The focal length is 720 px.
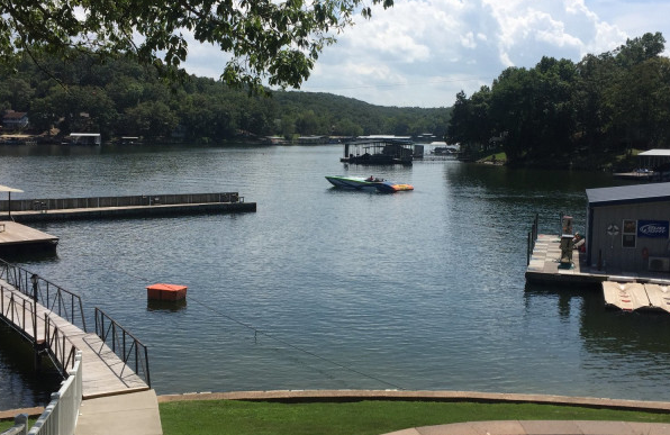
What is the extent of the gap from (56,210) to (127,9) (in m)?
44.8

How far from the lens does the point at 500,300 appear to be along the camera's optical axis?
31245mm

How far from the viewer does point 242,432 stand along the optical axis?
12549 mm

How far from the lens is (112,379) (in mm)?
17061

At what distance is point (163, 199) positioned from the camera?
6096cm

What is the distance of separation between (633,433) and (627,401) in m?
4.72

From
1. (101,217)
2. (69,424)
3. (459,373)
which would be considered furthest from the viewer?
(101,217)

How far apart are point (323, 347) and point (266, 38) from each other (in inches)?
532

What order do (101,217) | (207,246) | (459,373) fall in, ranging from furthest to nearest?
(101,217)
(207,246)
(459,373)

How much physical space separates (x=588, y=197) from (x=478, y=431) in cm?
2749

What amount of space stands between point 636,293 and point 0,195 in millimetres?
57189

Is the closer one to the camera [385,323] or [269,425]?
[269,425]

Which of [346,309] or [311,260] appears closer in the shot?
[346,309]

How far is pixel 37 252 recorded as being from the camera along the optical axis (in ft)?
135

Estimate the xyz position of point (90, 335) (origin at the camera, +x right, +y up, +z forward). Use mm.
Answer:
(-7088, -3417, 21255)

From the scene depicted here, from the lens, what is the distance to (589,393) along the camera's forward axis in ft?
65.5

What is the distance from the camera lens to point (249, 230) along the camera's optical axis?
51836 millimetres

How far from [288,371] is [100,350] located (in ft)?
17.7

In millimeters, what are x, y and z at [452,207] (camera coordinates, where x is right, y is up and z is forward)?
(11123, 965, 68135)

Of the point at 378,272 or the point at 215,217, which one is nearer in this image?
the point at 378,272

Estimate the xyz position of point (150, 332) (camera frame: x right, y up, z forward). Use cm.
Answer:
(-650, -403, 2573)

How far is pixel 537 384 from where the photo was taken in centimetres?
2073

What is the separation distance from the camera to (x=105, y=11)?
14602 mm
